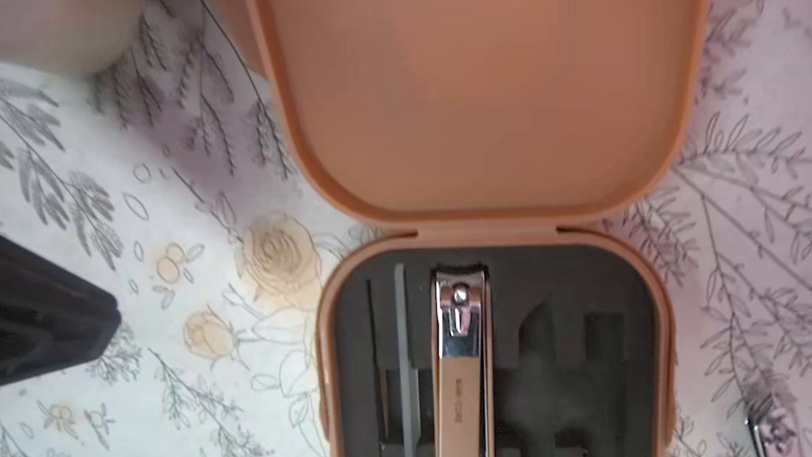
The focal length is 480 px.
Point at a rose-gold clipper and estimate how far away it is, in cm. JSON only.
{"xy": [464, 415], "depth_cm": 15.5}
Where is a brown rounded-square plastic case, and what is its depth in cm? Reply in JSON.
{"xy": [478, 3], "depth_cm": 12.1}
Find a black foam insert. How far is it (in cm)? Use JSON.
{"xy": [573, 314], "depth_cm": 15.0}
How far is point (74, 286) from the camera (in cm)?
10.4
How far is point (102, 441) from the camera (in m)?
0.187
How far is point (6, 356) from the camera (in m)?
0.096
